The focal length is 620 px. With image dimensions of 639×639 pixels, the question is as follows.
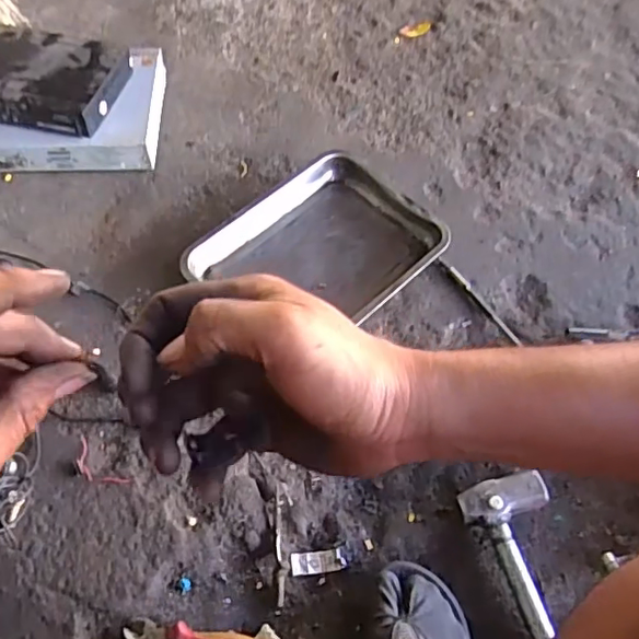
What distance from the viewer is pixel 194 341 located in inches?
10.27

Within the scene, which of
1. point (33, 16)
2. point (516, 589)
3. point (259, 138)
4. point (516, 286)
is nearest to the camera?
point (516, 589)

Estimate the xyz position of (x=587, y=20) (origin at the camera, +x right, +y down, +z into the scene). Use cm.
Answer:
(53.9, -60.3, 124.9)

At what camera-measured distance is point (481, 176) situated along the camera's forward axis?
1054 millimetres

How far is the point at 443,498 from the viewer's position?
2.577 ft

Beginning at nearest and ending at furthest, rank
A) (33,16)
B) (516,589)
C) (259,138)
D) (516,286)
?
1. (516,589)
2. (516,286)
3. (259,138)
4. (33,16)

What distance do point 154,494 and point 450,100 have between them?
854 mm

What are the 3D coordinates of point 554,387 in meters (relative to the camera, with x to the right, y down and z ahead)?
(0.102, 0.030, 0.269)

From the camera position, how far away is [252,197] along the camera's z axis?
40.04 inches

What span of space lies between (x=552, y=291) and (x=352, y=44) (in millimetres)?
644

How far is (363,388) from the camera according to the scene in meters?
0.261

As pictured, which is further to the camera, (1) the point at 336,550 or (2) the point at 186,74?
(2) the point at 186,74

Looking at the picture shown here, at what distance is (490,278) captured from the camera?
3.130ft

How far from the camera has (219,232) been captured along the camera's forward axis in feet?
3.087

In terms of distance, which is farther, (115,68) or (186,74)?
(186,74)

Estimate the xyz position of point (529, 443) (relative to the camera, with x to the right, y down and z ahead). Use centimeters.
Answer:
(9.4, 5.6, 27.7)

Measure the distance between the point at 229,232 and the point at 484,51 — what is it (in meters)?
0.659

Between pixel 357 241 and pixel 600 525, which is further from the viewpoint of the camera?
pixel 357 241

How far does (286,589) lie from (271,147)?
28.11 inches

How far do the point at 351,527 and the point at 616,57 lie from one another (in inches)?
40.46

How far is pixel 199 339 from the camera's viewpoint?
260 mm

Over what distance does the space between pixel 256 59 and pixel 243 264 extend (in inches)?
18.93

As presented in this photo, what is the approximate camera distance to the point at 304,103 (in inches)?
44.66
